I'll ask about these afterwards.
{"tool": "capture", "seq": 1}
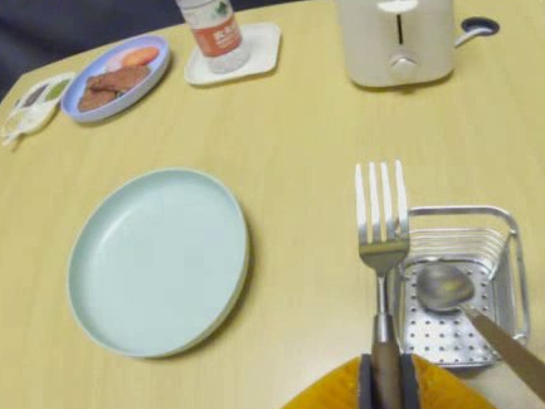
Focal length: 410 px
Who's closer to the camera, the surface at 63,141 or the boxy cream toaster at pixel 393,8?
Measured from the camera, the closer of the surface at 63,141 and the boxy cream toaster at pixel 393,8 is the boxy cream toaster at pixel 393,8.
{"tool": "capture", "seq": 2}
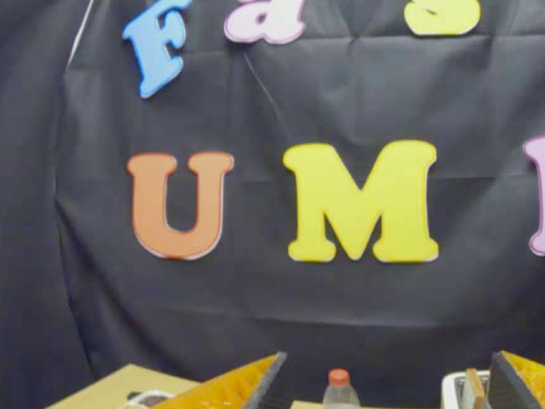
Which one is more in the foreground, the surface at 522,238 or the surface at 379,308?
Measured from the camera, the closer of the surface at 522,238 and the surface at 379,308 is the surface at 522,238.
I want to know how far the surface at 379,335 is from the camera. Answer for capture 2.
The distance between the lens and the surface at 379,335 is 85.8cm.
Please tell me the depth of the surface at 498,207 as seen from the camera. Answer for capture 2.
Measured from the camera, the surface at 498,207 is 77.8cm away.
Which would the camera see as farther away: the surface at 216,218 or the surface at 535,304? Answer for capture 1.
Comparing how far the surface at 216,218 and the surface at 535,304 are from the camera, the farther is the surface at 216,218.
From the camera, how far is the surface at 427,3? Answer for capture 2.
Judging by eye, the surface at 427,3 is 86.0cm from the camera.
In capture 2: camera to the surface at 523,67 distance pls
The picture puts the surface at 523,67 at a depth of 75.2cm.
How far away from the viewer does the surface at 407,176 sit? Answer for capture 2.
The distance between the lens and the surface at 407,176 is 86.4cm.
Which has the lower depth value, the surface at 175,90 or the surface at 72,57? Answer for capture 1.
Depth-wise, of the surface at 175,90 and the surface at 72,57, the nearer is the surface at 175,90.
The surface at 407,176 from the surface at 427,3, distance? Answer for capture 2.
The Euclidean distance from the surface at 407,176 to the surface at 427,3 measures 52.8cm.
